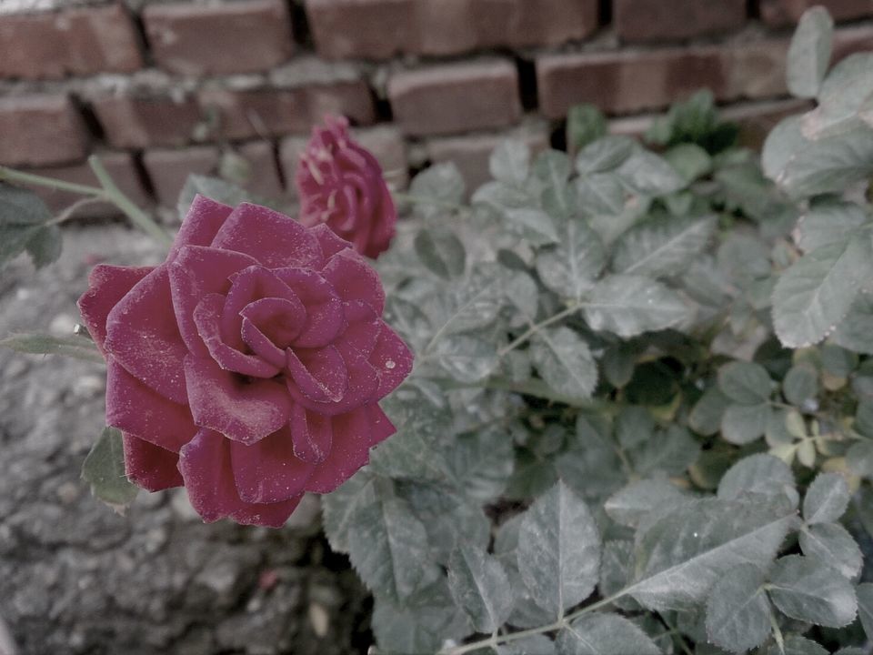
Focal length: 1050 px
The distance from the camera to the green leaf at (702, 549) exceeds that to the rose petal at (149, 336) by 5.0 cm.
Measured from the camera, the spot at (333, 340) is 28.9 cm away.
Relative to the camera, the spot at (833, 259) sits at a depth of 39.7 cm.
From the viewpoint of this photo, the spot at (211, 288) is 27.5 cm away.
